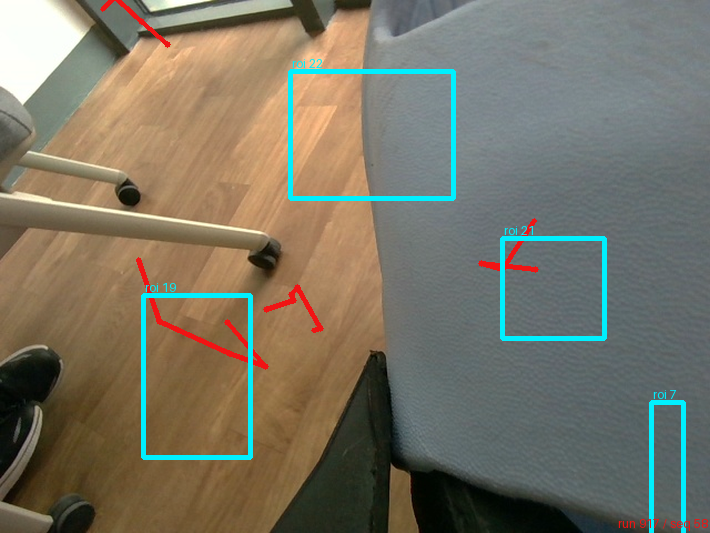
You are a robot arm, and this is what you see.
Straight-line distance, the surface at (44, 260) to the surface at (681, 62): 1.296 m.
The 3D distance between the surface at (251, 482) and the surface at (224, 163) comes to 0.671 m.
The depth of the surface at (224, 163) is 0.986 m.
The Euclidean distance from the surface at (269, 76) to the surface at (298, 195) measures 0.461 m.
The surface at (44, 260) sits 1.076 m from the camera.
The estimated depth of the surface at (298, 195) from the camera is 0.836 m.
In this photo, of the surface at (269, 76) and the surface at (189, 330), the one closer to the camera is the surface at (189, 330).
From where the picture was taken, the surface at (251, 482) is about 0.598 m away.
